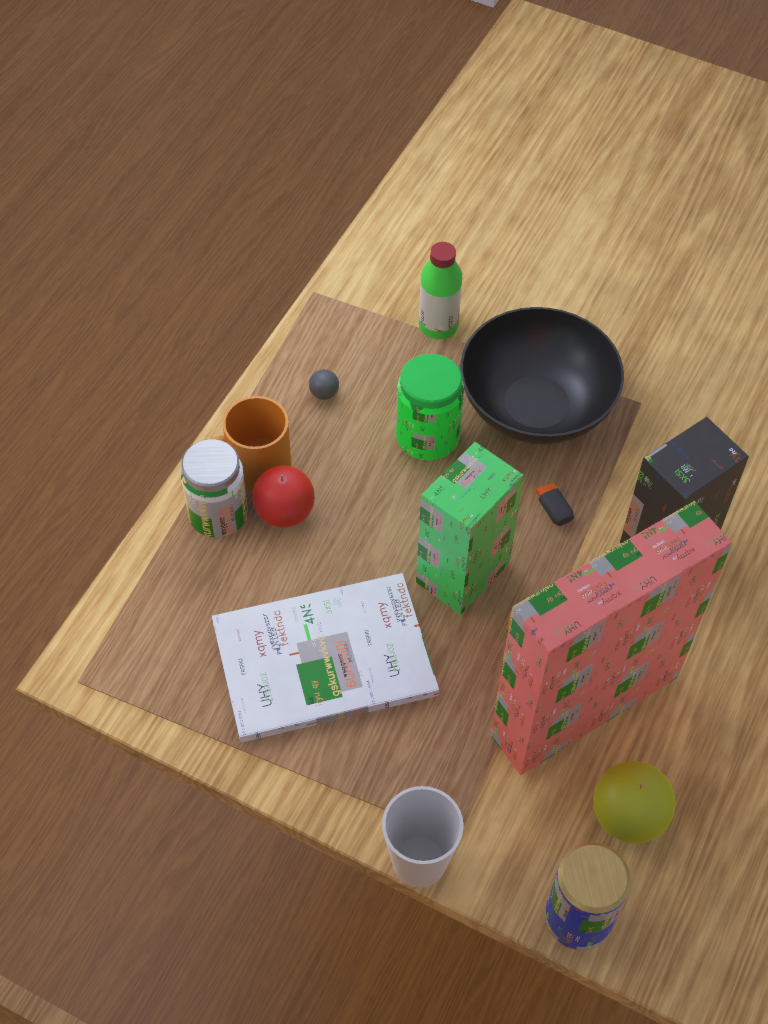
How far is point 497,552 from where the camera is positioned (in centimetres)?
157.7

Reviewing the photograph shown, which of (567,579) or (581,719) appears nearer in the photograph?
(567,579)

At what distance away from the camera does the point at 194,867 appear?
7.423ft

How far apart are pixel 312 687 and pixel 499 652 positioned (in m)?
0.206

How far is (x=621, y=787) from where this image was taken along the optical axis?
142.6 centimetres

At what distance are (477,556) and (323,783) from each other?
0.282 m

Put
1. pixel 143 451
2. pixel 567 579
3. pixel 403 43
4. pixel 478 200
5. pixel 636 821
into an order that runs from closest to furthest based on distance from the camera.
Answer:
pixel 567 579 < pixel 636 821 < pixel 478 200 < pixel 143 451 < pixel 403 43

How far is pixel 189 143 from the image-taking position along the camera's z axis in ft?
10.221

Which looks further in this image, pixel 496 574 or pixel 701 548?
pixel 496 574

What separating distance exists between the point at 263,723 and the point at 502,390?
1.694ft

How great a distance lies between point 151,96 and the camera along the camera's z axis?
125.68 inches

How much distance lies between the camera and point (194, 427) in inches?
106.86

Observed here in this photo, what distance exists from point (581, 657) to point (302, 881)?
1.061 metres

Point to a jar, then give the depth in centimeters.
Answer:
[214,488], 157.0 centimeters

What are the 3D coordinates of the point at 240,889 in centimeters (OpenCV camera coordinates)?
(-22.0, 57.7, 224.5)

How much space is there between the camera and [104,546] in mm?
2573

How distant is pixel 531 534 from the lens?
5.453 ft

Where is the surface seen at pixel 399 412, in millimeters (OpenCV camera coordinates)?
(18, -113, 1669)
